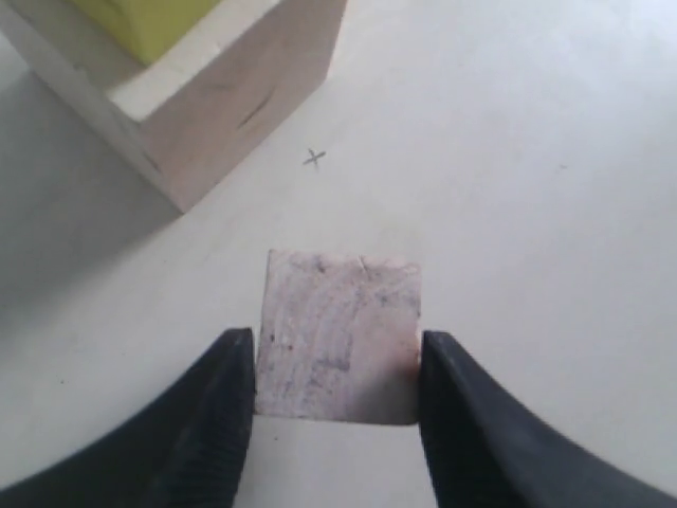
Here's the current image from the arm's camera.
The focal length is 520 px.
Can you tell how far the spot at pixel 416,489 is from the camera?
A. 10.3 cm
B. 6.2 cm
B
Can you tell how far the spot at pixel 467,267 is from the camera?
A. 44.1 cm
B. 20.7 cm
B
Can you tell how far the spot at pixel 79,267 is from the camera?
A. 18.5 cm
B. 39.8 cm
A
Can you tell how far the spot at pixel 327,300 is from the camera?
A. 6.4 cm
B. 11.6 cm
B
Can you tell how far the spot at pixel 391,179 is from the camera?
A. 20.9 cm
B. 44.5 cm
A
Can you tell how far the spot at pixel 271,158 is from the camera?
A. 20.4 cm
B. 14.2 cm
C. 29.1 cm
A
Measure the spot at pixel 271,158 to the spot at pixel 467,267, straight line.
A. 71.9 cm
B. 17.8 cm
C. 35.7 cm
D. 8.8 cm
D
